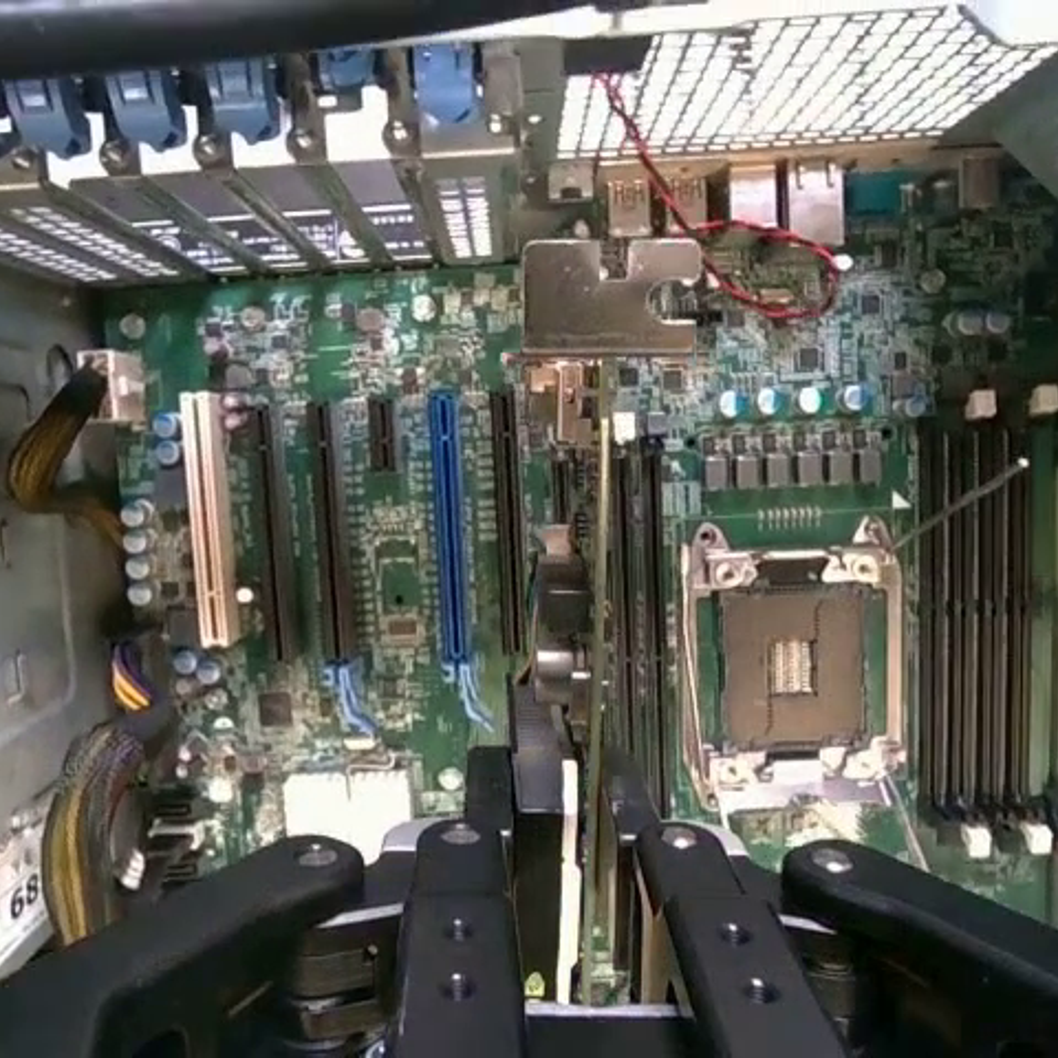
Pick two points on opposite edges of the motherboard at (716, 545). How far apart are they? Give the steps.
Actual size ≈ 31.8 cm
Endpoints: (124, 545), (1052, 545)
Size in pixels = 1052 - 124 = 928 px
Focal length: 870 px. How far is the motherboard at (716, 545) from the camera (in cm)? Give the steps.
Distance from the camera = focal length · actual size / size in pixels = 870 · 31.8 / 928 = 29.8 cm
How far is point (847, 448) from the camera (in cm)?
29.2
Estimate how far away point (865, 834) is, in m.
0.305
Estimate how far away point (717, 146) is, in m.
0.244
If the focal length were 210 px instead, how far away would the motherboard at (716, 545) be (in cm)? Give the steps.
Distance from the camera = focal length · actual size / size in pixels = 210 · 31.8 / 928 = 7.2 cm
